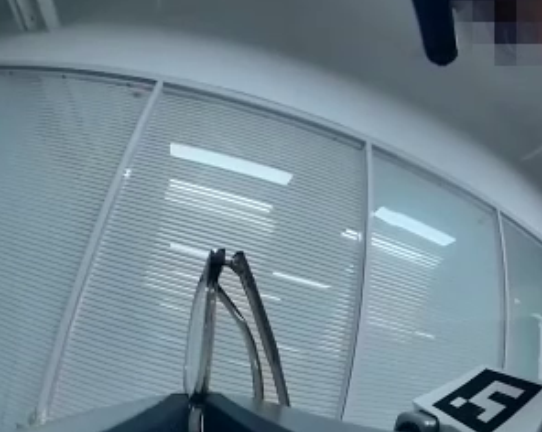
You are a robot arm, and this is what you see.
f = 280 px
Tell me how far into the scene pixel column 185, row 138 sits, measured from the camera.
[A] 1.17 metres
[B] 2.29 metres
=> A
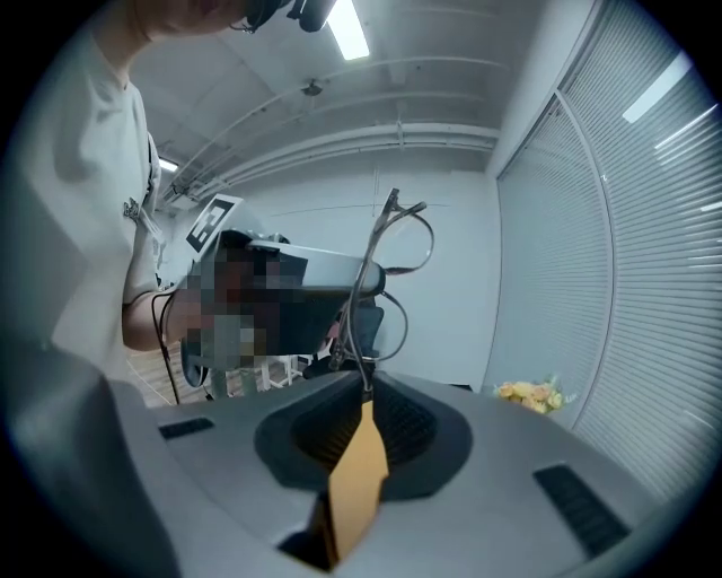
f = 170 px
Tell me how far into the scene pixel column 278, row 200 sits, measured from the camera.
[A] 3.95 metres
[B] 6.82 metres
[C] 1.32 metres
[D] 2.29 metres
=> D
